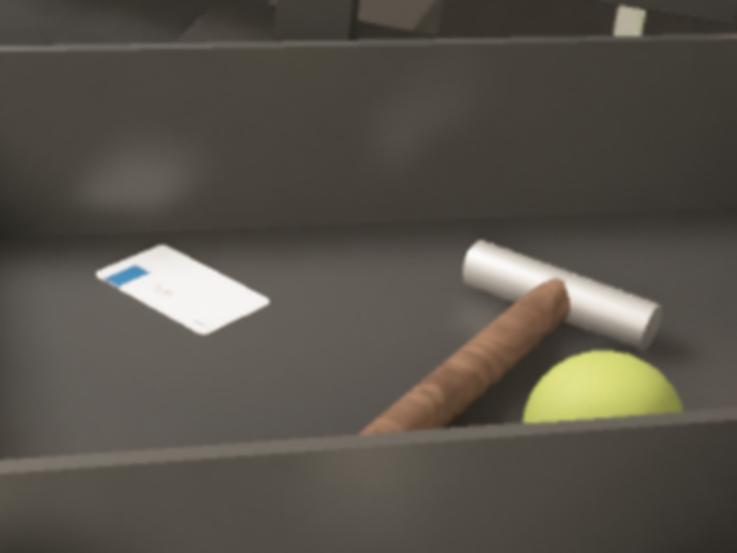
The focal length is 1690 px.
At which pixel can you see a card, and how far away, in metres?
(182, 290), 0.948 metres

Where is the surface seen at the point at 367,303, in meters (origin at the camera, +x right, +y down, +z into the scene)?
(-0.001, 0.015, 0.959)

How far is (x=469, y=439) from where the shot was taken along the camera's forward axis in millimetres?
640

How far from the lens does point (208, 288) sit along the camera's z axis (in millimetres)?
953

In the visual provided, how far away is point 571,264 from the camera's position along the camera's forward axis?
3.367 ft

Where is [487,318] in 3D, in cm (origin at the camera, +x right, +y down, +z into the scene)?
(6.6, 2.4, 95.8)

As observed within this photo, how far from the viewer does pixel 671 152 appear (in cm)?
108.5

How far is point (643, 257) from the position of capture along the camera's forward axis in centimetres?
104.5

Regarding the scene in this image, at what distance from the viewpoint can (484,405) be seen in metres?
0.879

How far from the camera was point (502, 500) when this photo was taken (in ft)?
2.165

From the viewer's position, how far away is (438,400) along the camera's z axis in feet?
2.740
